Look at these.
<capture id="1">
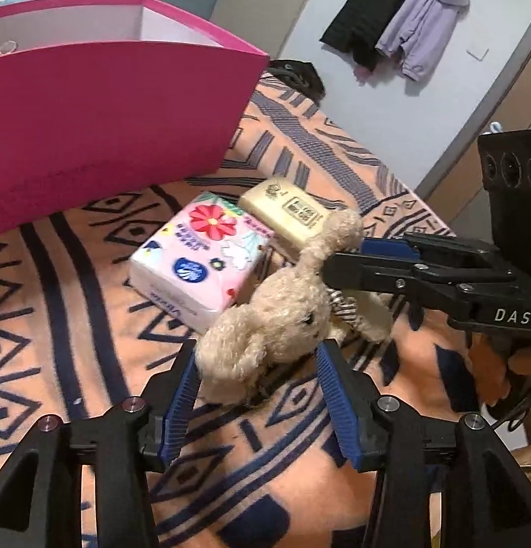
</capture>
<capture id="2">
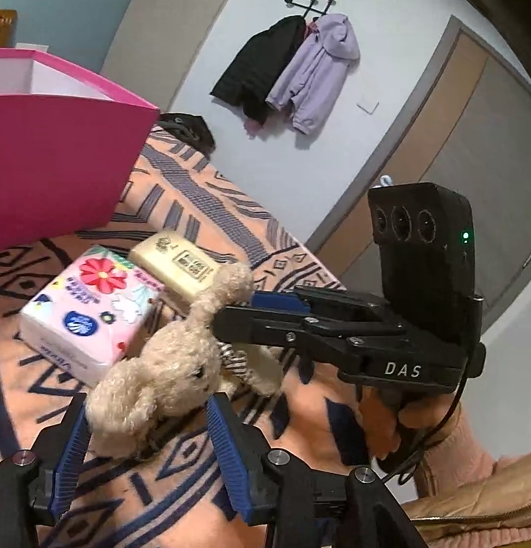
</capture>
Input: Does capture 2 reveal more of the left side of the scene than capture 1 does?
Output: No
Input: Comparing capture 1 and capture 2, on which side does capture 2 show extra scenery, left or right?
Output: Right
